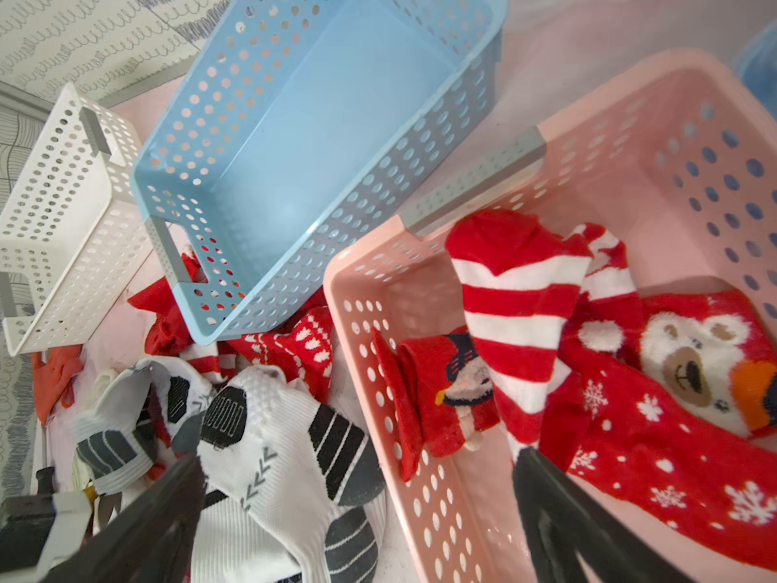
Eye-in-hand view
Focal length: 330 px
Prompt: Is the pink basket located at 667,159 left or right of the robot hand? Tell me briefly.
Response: Confirmed: right.

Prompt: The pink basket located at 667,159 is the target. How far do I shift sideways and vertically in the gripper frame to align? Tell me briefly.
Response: Move 17.2 centimetres to the right and 6.5 centimetres up.

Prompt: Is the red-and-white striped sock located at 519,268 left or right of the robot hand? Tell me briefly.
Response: Confirmed: right.

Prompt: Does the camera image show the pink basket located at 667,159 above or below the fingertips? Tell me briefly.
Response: In the camera image, the pink basket located at 667,159 is above the fingertips.

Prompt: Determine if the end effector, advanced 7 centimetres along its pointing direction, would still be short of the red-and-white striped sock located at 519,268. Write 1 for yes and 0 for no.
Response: 1

